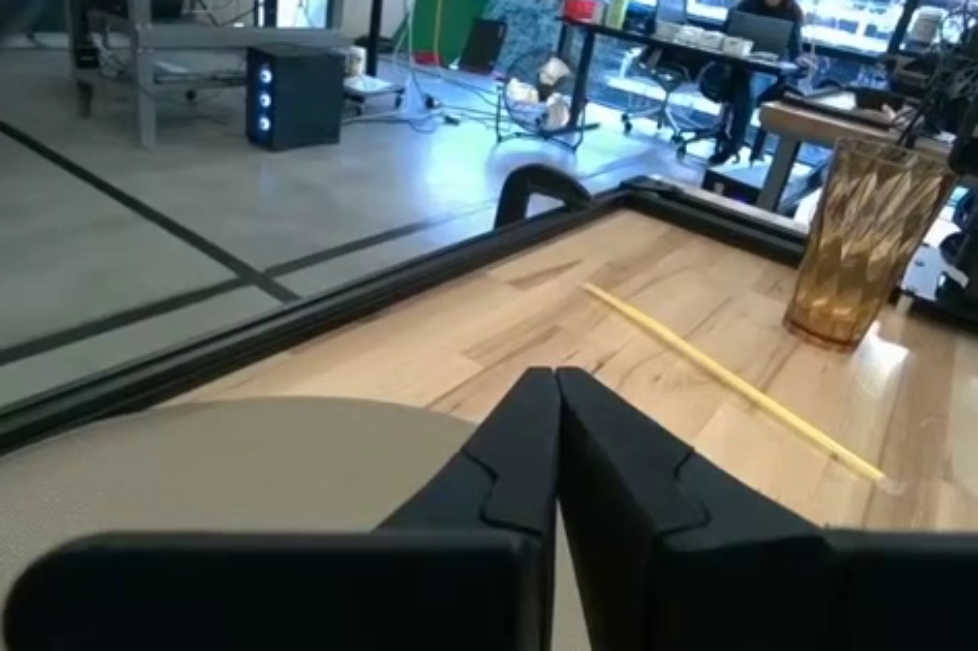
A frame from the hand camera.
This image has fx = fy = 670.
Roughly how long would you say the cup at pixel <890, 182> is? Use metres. 0.166 m
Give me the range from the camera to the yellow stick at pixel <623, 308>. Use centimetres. 54.4 cm
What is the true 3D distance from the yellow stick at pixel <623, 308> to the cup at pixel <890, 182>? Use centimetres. 21.5 cm
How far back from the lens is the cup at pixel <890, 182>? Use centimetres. 48.4 cm
